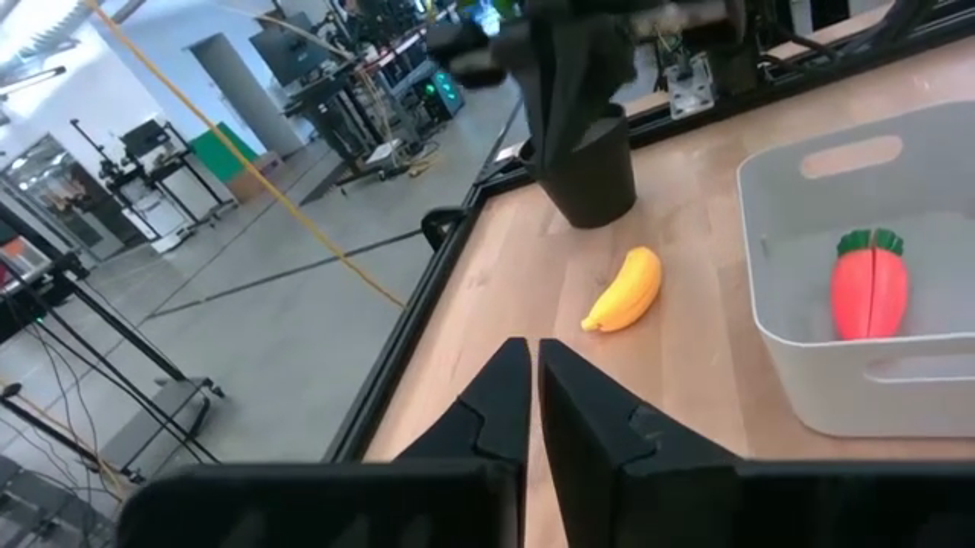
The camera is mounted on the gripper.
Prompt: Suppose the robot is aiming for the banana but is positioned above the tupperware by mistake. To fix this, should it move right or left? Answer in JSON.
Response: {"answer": "left"}

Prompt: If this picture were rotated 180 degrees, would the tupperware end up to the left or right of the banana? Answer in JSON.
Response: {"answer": "left"}

